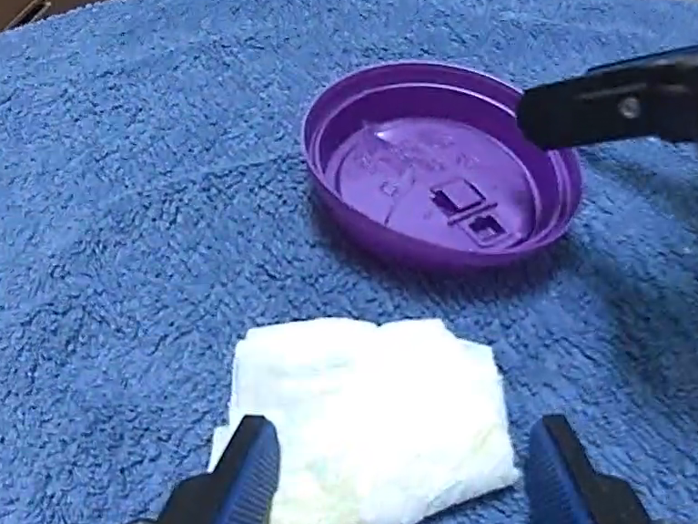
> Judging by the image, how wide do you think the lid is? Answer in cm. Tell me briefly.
About 8.6 cm across.
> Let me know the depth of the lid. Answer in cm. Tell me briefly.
Looks like 17.9 cm.
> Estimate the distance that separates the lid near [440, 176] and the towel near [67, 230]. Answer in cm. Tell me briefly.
Straight line: 12.5 cm.
